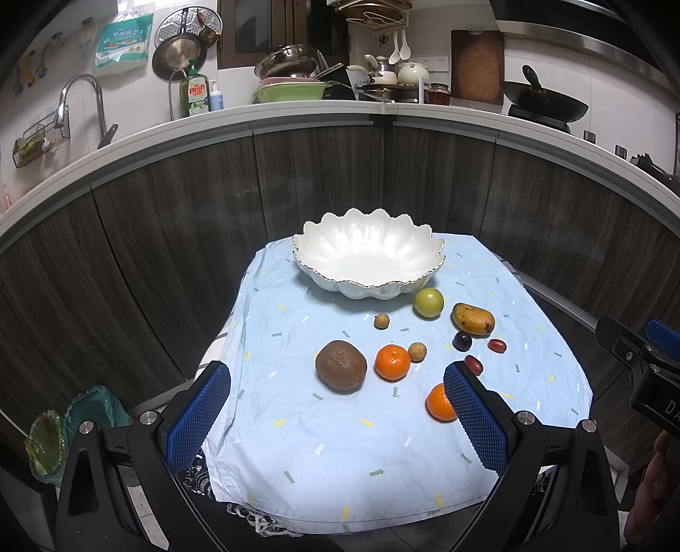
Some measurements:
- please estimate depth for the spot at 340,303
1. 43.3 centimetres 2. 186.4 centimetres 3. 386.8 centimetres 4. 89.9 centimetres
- 1.
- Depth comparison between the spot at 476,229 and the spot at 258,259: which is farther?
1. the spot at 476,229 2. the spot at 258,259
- 1.
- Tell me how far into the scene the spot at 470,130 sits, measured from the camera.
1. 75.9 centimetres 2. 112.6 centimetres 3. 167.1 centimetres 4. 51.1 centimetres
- 4.
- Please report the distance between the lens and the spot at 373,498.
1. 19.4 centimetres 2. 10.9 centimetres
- 1.
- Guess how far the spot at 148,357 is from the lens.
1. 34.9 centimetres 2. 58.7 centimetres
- 2.
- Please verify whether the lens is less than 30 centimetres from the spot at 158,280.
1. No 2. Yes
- 1.
